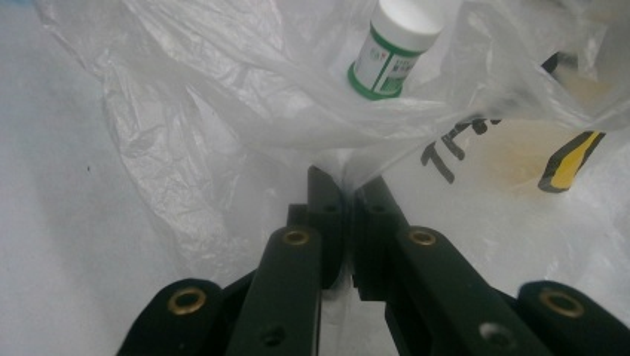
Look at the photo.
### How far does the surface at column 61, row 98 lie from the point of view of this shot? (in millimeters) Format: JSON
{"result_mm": 160}

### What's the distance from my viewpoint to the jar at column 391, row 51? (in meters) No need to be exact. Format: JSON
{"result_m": 0.18}

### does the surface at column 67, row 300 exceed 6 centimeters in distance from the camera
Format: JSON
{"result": true}

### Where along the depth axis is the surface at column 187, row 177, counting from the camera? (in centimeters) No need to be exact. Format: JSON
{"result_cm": 15}

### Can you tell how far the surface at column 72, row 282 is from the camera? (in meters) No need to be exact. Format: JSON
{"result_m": 0.12}

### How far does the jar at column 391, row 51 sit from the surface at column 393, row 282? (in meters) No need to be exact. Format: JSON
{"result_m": 0.15}

